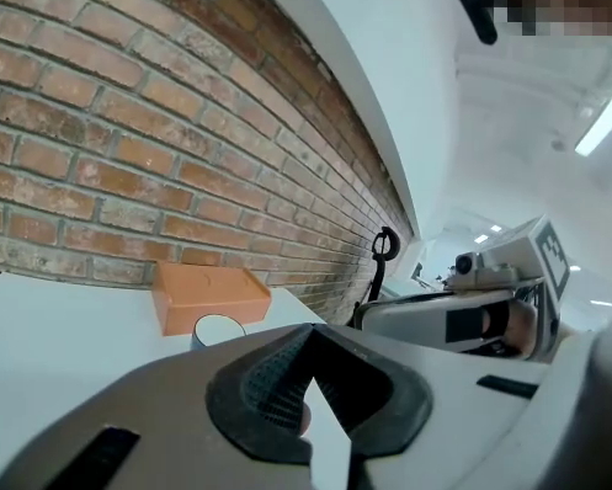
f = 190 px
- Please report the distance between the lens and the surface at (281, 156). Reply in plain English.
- Close to 18.0in.
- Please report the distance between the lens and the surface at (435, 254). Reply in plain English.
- Close to 164.0in.
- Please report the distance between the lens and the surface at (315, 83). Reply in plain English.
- Close to 16.3in.
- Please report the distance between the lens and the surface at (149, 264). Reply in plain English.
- Close to 12.9in.
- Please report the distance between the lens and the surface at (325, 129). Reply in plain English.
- Close to 20.5in.
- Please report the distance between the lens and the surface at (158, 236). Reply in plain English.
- Close to 12.7in.
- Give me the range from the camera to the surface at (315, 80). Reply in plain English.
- Somewhere near 16.1in.
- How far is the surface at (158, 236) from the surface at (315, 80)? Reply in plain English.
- Estimated: 22.0in.
